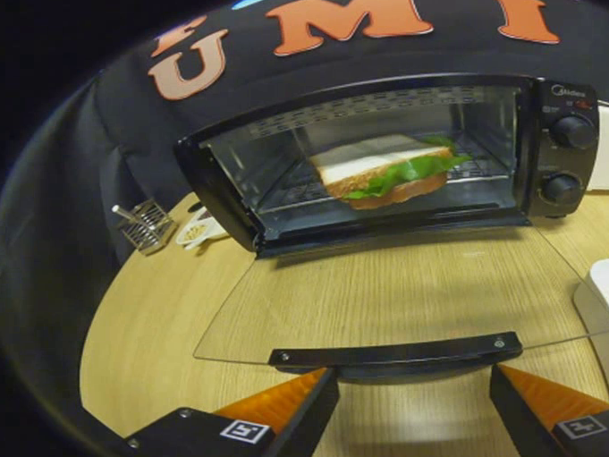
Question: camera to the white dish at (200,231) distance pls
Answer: Around 52.2 cm

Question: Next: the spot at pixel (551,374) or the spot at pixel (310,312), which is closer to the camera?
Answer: The spot at pixel (551,374)

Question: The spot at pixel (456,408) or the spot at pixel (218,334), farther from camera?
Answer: The spot at pixel (218,334)

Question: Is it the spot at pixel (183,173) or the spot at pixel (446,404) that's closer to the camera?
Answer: The spot at pixel (446,404)

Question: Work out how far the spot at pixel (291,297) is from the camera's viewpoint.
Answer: Around 29.3 cm

